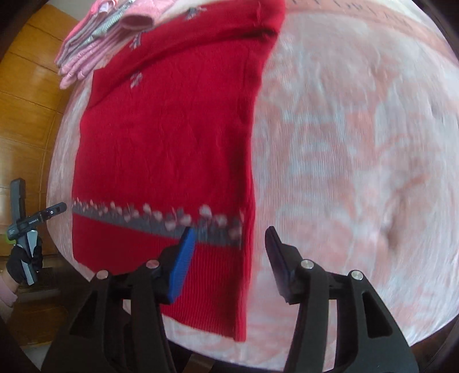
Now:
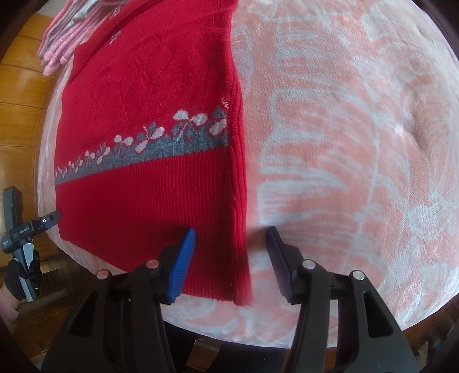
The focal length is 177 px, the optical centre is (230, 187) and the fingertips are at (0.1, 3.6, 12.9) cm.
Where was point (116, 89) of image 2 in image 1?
[141, 154]
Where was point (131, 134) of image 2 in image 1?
[160, 209]
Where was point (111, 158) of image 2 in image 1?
[140, 223]
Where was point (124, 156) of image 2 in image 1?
[153, 227]
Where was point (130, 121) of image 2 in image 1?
[158, 196]
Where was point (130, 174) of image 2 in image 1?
[158, 243]
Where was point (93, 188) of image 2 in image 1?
[119, 237]
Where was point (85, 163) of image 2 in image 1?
[111, 214]
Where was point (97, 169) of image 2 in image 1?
[124, 224]
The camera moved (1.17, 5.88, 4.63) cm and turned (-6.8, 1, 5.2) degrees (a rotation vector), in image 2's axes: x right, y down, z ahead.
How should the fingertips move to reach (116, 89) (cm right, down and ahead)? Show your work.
Match in image 1: (141, 154)
Lens distortion: too large to triangulate
Depth by eye ≈ 14.7 cm
Right of the camera ≈ -13.2 cm
Down from the camera ≈ -11.4 cm
From the fingertips = (right, down, depth) - fingertips = (-13.2, -11.4, 14.7) - (0.1, 3.6, 12.9) = (-13.3, -15.0, 1.8) cm
If I closed now, would that point be between the fingertips? no
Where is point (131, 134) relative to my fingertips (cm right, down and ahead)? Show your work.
Match in image 1: (160, 209)
Lens distortion: too large to triangulate
Depth by eye ≈ 13.7 cm
Right of the camera ≈ -9.0 cm
Down from the camera ≈ -4.9 cm
From the fingertips = (right, down, depth) - fingertips = (-9.0, -4.9, 13.7) - (0.1, 3.6, 12.9) = (-9.1, -8.5, 0.8) cm
If I closed now, would that point be between the fingertips? no
